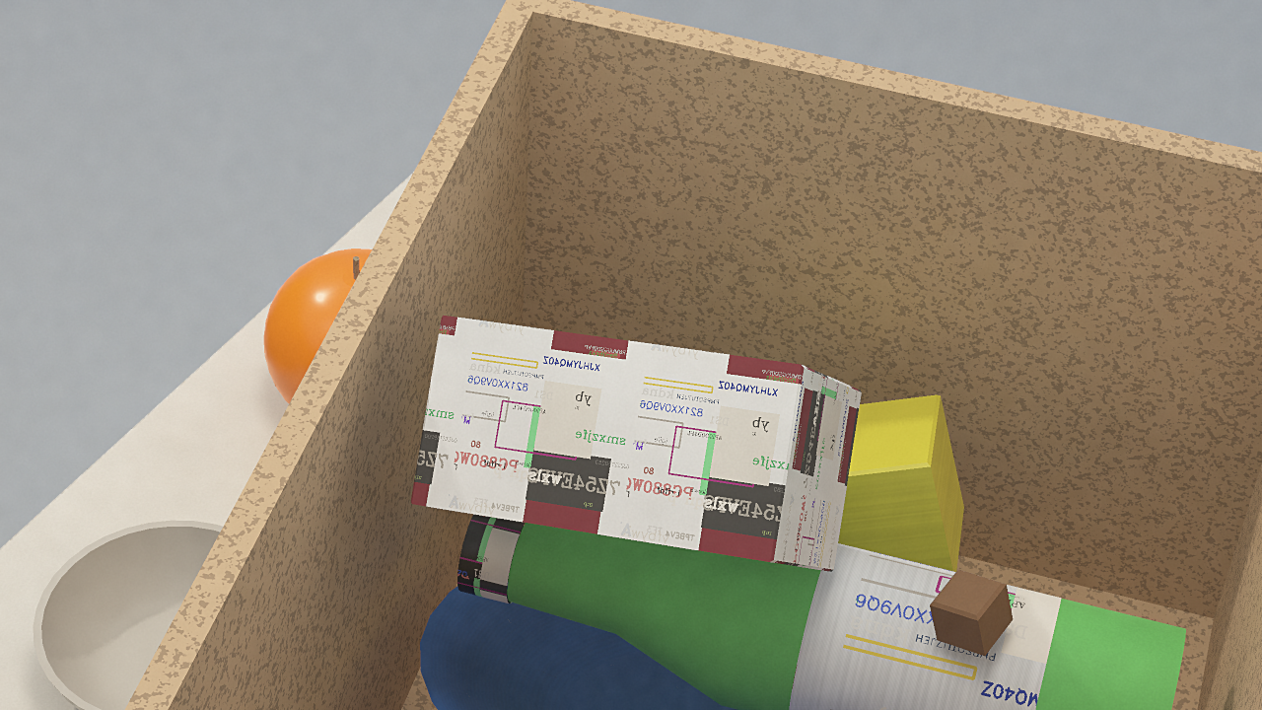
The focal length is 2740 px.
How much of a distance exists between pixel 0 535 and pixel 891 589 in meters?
1.22

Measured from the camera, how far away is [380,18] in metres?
2.40

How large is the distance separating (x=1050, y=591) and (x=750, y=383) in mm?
295

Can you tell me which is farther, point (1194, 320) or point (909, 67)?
point (909, 67)

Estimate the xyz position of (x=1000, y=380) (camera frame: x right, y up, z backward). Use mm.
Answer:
(134, -9, -996)

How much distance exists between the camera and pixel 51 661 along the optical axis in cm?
97.9

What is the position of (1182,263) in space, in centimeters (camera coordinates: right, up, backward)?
(18.8, 3.1, -93.5)

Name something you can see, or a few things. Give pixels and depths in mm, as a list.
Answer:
- bottle [821, 626]: 859 mm

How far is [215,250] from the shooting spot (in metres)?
2.18

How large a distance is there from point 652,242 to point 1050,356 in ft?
0.49

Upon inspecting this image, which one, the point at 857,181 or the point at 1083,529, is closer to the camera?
the point at 857,181

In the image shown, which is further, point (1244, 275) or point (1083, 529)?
point (1083, 529)

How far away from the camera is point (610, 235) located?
1002 millimetres

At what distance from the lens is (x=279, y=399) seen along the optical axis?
1109 millimetres

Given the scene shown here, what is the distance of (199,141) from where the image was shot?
2274 millimetres

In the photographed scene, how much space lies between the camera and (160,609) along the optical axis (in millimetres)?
1023

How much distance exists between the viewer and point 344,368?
81.4 centimetres

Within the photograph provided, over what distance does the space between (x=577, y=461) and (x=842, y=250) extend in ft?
0.65
